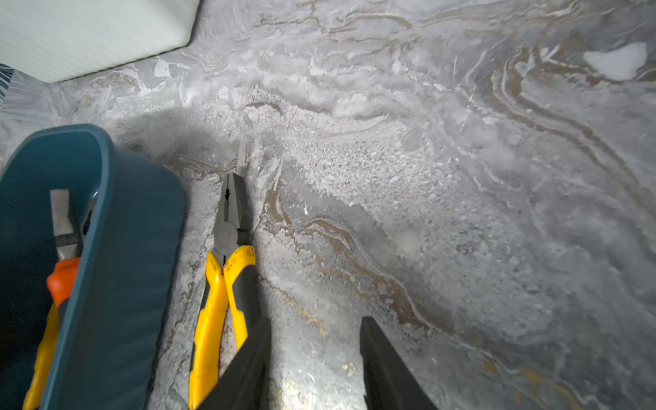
1. Okay, the spot at (45, 279) versus the spot at (419, 177): which one's closer to the camera? Answer in a sentence.
Comparing the spot at (45, 279) with the spot at (419, 177), the nearer to the camera is the spot at (419, 177).
2. Is the distance from the camera to the spot at (412, 346) smaller than the distance from the camera to the spot at (377, 147)? Return a boolean.
true
3. How far from the camera would you say the spot at (56, 70) is? Answer in a sentence.
The spot at (56, 70) has a depth from the camera of 305 millimetres.
4. Is the spot at (269, 394) in front of the spot at (571, 139), as seen from the camera? Return a boolean.
false
5. Work out how far the spot at (419, 177) is from the spot at (412, 346). Answer in a sentence.
The distance of the spot at (419, 177) from the spot at (412, 346) is about 84 millimetres.
